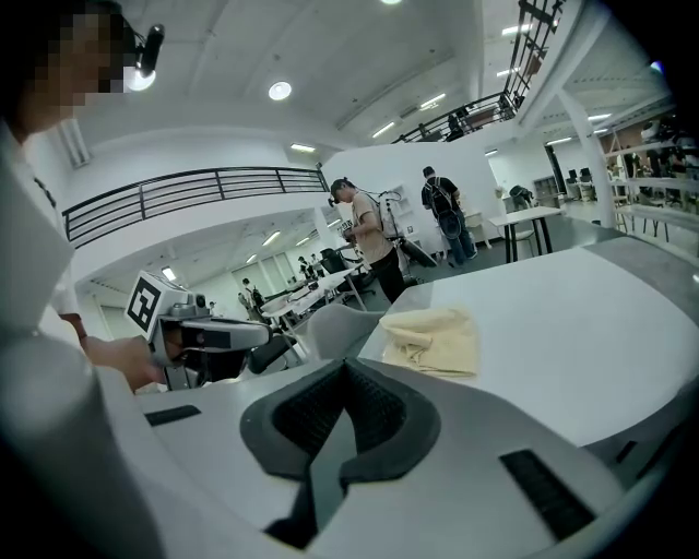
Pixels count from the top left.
Question: is the camera less than 2.7 metres away from pixel (401, 198)
Return a boolean.
Answer: False

Question: How far is pixel (414, 171) from where the picture was taken in metres? A rough figure will do.
Answer: 3.3 metres

Question: Say the depth of pixel (409, 202). Give it in metres. A rough figure will do.
Answer: 3.6 metres

Question: What's the camera's distance to pixel (468, 226) in metres? A rough figure will do.
Answer: 2.8 metres

